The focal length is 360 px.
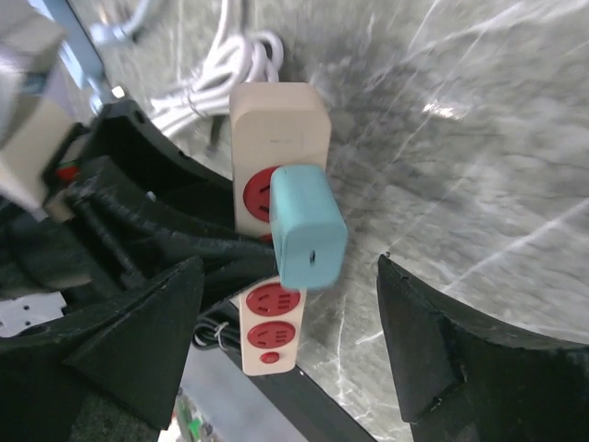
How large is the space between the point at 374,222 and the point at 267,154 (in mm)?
95

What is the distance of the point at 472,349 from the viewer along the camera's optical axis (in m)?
0.062

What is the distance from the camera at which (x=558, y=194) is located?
15.2 centimetres

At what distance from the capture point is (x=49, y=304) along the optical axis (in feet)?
1.448

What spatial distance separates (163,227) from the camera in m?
0.164

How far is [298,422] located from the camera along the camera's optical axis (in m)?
0.442

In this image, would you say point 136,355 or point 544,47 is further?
point 544,47

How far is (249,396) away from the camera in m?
0.532

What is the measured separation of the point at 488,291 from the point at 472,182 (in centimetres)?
6.2

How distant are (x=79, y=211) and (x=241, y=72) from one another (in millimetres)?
126

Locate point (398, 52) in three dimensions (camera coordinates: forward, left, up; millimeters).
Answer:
(177, -52, 84)

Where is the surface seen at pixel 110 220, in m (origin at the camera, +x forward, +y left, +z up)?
(0.155, 0.078, 0.000)

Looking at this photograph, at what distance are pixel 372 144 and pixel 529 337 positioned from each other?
15.8 cm

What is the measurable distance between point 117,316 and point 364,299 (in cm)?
20.9

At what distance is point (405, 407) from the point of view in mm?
105

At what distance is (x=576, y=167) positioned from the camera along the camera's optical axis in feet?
0.472

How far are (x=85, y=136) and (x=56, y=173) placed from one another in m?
0.024

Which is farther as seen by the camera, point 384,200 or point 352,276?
point 352,276

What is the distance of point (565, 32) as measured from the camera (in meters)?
0.130

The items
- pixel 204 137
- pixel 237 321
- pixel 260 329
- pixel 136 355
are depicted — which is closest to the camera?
pixel 136 355

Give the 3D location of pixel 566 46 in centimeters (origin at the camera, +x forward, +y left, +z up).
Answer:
(13.1, -10.1, 6.5)

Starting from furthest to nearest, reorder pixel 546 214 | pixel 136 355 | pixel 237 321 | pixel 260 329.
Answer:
pixel 237 321 → pixel 260 329 → pixel 546 214 → pixel 136 355

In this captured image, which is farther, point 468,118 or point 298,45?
point 298,45
